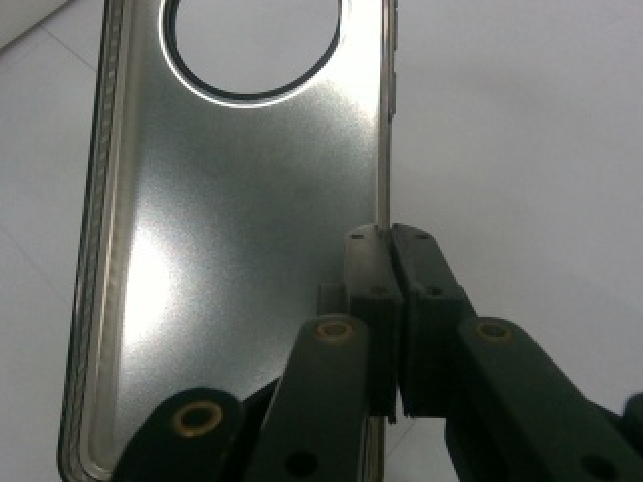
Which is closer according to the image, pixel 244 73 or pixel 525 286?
pixel 525 286

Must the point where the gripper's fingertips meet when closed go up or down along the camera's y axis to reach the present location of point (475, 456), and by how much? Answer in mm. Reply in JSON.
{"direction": "down", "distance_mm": 26}

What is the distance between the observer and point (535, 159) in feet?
0.64

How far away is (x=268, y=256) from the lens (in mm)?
101

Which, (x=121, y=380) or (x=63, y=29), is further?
(x=63, y=29)

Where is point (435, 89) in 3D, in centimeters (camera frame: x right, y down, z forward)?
(5.8, -7.7, 21.8)

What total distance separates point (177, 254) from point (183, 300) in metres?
0.01

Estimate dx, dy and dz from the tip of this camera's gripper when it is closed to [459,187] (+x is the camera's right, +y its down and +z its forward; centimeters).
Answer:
(4.7, -3.0, 8.2)

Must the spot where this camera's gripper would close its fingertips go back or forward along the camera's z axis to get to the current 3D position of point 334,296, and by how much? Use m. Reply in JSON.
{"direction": "back", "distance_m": 0.023}

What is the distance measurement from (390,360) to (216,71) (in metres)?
0.22

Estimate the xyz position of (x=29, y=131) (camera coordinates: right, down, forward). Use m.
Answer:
(-0.162, -0.061, 0.249)

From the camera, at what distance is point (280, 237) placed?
0.10 metres

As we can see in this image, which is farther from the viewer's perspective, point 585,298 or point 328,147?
point 585,298

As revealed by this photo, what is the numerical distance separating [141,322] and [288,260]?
0.118ft

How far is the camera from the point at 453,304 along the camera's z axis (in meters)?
0.07

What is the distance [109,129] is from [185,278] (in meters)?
0.04

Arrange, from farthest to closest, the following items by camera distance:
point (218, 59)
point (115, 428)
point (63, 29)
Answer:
point (63, 29)
point (218, 59)
point (115, 428)

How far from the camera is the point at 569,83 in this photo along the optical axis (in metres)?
0.21

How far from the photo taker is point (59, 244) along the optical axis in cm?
21.7

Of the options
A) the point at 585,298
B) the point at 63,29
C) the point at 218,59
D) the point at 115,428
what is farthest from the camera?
the point at 63,29

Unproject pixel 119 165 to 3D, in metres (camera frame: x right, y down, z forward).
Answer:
(-0.047, -0.018, 0.105)

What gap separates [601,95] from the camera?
0.658ft

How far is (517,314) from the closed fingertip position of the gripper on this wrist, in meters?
0.09

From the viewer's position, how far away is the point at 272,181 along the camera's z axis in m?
0.10

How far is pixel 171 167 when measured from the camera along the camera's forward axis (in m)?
0.11

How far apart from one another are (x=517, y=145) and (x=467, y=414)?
0.16 metres

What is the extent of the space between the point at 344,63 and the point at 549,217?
12.2 centimetres
